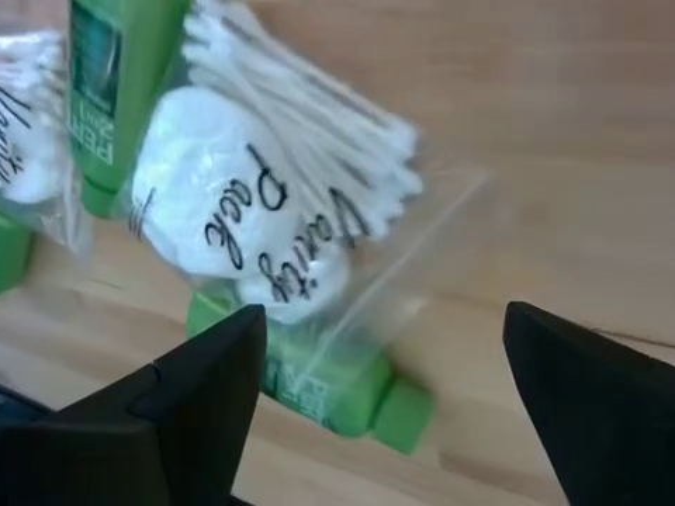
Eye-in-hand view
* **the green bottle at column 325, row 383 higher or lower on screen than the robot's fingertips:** Lower
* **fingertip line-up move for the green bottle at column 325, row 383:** Left: 2.0 centimetres, then down: 4.2 centimetres
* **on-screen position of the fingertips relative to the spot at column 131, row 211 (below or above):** Below
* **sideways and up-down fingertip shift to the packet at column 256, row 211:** Left: 3.9 centimetres, then up: 1.8 centimetres
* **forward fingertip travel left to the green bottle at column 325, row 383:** 3.7 centimetres
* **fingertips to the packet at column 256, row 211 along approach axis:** 3.9 centimetres
